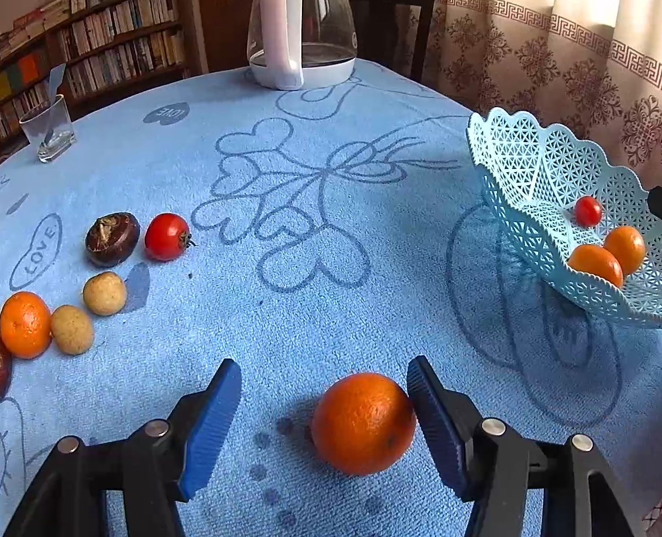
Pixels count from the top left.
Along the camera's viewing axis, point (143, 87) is 1.42 m out.
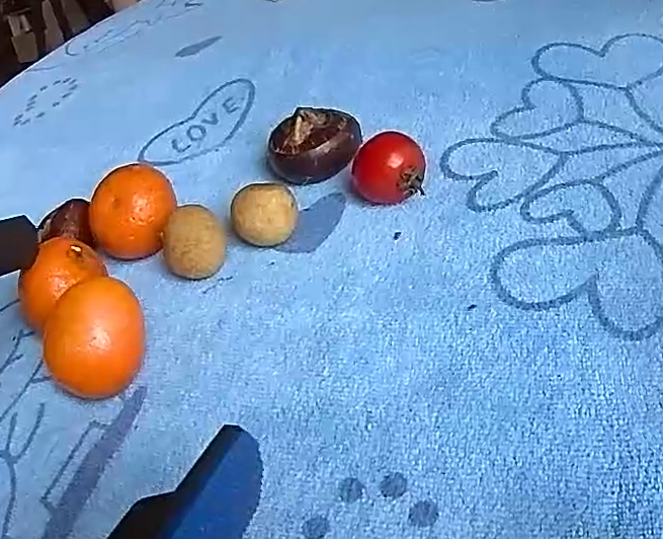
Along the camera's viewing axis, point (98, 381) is 0.20 m out.
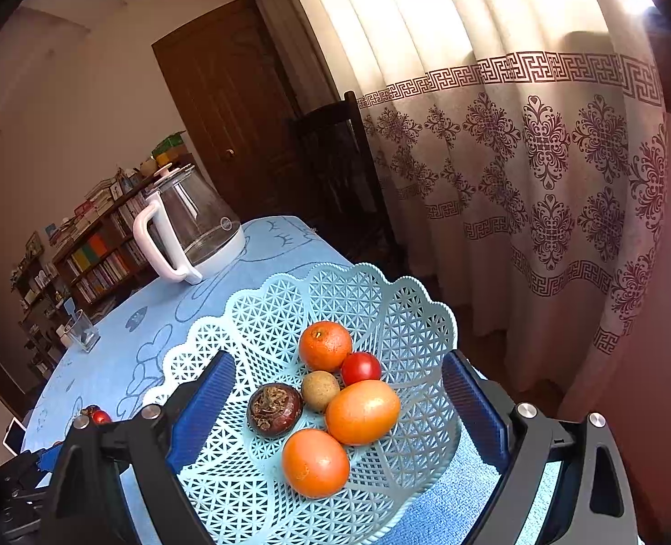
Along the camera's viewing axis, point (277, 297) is 0.24 m out.
